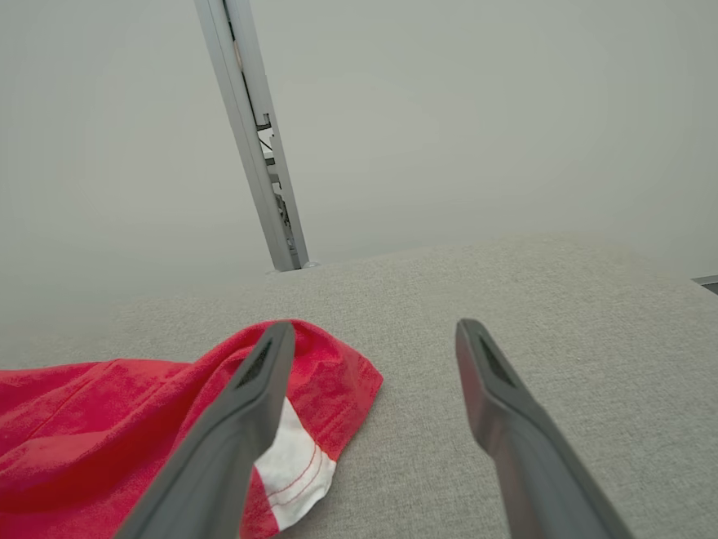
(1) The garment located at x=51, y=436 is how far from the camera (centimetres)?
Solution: around 19.6cm
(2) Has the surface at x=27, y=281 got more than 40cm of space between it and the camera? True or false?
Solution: true
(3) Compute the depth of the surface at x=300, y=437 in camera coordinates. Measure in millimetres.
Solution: around 188mm
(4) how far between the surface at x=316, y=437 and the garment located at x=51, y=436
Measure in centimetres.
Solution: around 13.2cm
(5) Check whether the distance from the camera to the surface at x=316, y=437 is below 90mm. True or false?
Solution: false
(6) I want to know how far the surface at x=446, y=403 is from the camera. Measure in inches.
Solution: around 9.2in
